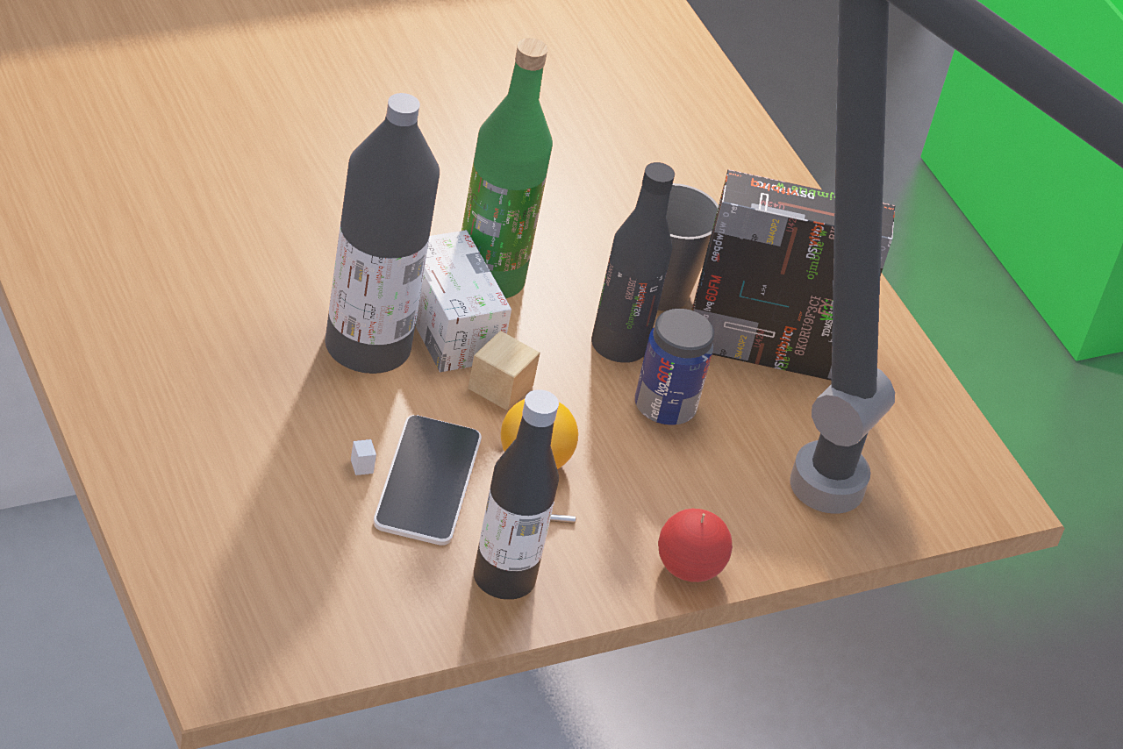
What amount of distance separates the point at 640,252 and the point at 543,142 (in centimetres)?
14.7

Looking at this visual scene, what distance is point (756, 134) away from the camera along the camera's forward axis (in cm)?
310.6

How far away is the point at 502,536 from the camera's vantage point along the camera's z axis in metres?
2.479

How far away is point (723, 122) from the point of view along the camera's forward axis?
10.213 ft

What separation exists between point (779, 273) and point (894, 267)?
5.567ft

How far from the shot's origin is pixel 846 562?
8.653 ft

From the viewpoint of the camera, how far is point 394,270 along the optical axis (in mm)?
2631

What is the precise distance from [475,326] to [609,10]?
2.185 feet

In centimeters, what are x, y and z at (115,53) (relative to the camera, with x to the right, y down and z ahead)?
(-49.8, -35.9, 303.0)

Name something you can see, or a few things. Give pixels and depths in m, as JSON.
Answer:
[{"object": "box", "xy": [774, 274], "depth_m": 2.738}]

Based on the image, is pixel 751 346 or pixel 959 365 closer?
pixel 751 346

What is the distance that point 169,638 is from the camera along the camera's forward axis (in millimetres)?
2437

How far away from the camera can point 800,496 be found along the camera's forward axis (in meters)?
2.682

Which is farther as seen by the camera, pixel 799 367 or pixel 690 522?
pixel 799 367

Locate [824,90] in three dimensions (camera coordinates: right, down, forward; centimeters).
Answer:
(45.6, -49.3, 471.7)

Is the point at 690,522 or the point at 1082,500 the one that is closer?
the point at 690,522

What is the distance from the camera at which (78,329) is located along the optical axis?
2.704 metres

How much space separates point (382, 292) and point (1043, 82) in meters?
0.700
